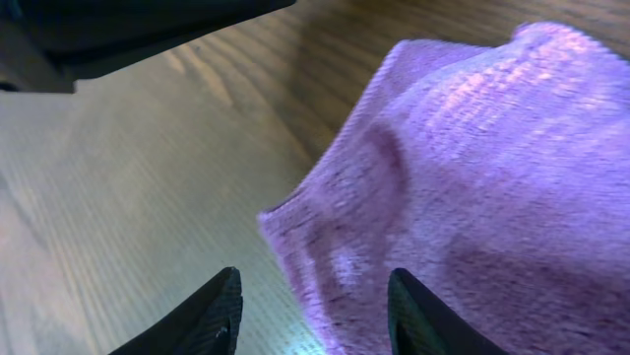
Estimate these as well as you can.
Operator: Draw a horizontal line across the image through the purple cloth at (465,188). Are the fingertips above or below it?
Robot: In the image, the fingertips are below the purple cloth at (465,188).
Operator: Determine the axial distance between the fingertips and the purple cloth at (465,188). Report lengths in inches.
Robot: Approx. 1.1 inches.
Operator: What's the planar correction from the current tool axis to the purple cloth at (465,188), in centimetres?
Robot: Go 5.4 centimetres right and 2.1 centimetres up.
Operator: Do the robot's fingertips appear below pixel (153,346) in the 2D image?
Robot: No.
